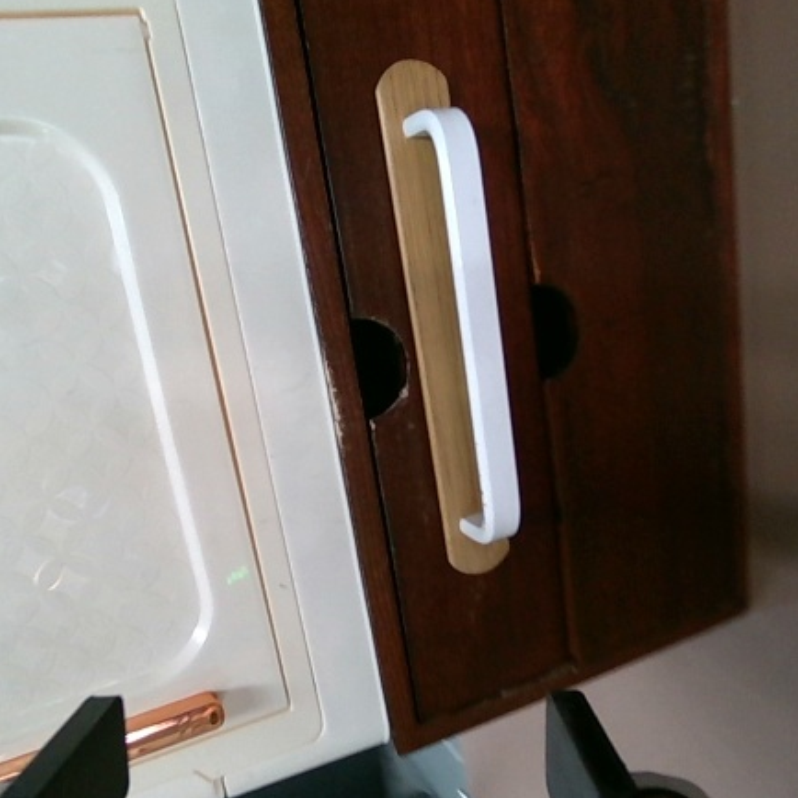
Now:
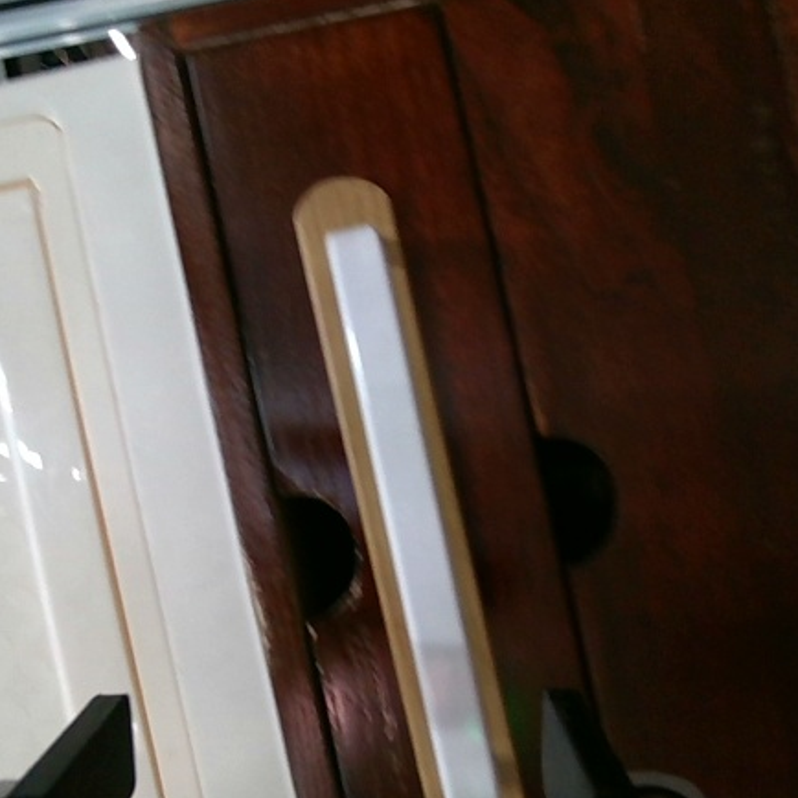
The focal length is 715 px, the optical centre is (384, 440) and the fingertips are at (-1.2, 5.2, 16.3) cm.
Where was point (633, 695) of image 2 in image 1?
[575, 465]
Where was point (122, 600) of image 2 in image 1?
[225, 402]
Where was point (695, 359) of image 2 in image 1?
[633, 238]
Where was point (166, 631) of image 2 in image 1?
[261, 427]
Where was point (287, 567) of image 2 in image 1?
[356, 376]
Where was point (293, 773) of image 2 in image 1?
[355, 531]
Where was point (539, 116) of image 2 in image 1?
[553, 33]
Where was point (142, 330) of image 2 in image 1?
[245, 170]
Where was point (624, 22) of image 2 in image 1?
out of view
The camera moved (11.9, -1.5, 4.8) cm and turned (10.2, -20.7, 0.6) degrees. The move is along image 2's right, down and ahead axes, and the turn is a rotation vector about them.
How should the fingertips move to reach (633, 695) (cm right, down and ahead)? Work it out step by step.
Same point in image 1: (575, 465)
Lens distortion: small
With the camera's turn undone = (575, 465) rotated by (-10.2, 20.7, -0.6) degrees = (909, 610)
Parallax in x = 909 - 633 = 276 px
Pixels from centre = 909 - 384 = 525 px
Depth = (focal length * move right - pixels from centre * move ahead) / parallax = (715 * 11.9 - 525 * 4.8) / 276 = (8508.5 - 2520) / 276 = 5988.5 / 276 = 21.7 cm
Right of the camera = (x - centre x) * depth / focal length = (633 - 384) * 21.7 / 715 = 7.6 cm
Down from the camera = (y - centre y) * depth / focal length = (695 - 440) * 21.7 / 715 = 7.7 cm
Offset = (right, down, depth) - fingertips = (7.6, 7.7, 21.7) - (-1.2, 5.2, 16.3) = (8.8, 2.5, 5.4) cm
Between the fingers? no
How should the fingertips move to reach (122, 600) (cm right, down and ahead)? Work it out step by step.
Same point in image 1: (225, 402)
Lens distortion: small
With the camera's turn undone = (225, 402) rotated by (-10.2, 20.7, -0.6) degrees = (487, 531)
Parallax in x = 487 - 122 = 365 px
Pixels from centre = 487 - 384 = 103 px
Depth = (focal length * move right - pixels from centre * move ahead) / parallax = (715 * 11.9 - 103 * 4.8) / 365 = (8508.5 - 494.4) / 365 = 8014.1 / 365 = 22.0 cm
Right of the camera = (x - centre x) * depth / focal length = (122 - 384) * 22.0 / 715 = -8.1 cm
Down from the camera = (y - centre y) * depth / focal length = (600 - 440) * 22.0 / 715 = 4.9 cm
Offset = (right, down, depth) - fingertips = (-8.1, 4.9, 22.0) - (-1.2, 5.2, 16.3) = (-6.9, -0.3, 5.7) cm
Between the fingers? no
